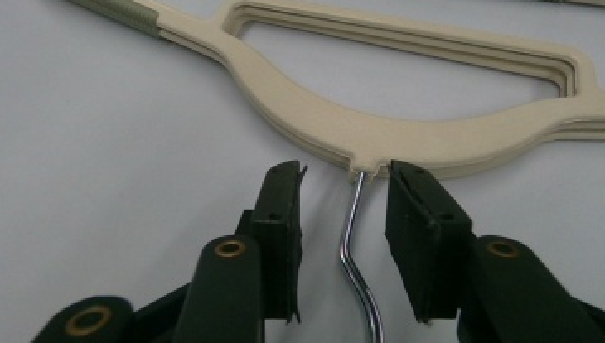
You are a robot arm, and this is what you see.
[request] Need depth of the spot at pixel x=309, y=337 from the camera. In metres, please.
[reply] The depth is 0.113 metres.
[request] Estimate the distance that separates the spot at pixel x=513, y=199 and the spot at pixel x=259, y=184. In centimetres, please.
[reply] Straight line: 9.4 centimetres.
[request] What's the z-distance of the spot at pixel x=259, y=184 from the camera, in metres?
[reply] It's 0.137 metres away.
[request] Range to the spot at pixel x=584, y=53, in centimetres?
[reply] Roughly 14.6 centimetres.
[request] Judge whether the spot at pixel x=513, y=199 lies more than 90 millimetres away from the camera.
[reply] yes
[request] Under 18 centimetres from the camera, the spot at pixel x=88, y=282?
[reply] yes
